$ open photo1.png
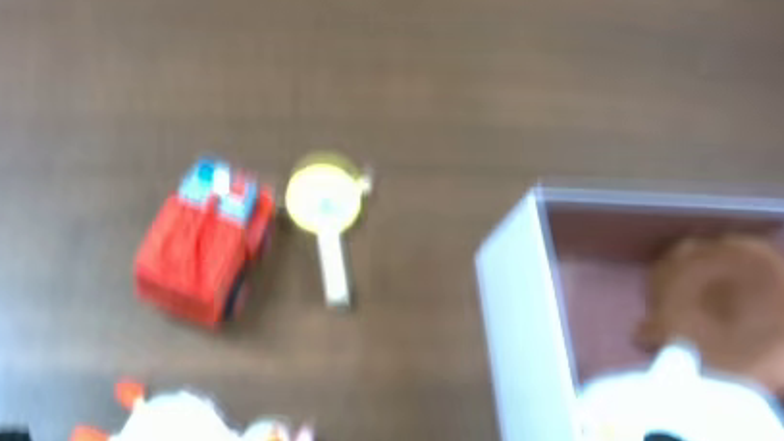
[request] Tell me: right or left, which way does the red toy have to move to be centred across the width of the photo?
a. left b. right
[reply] b
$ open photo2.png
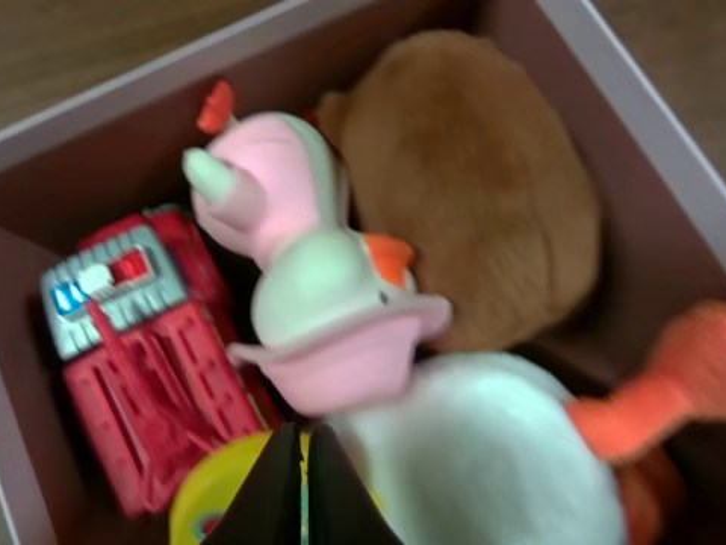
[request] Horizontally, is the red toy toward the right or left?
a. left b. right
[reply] a
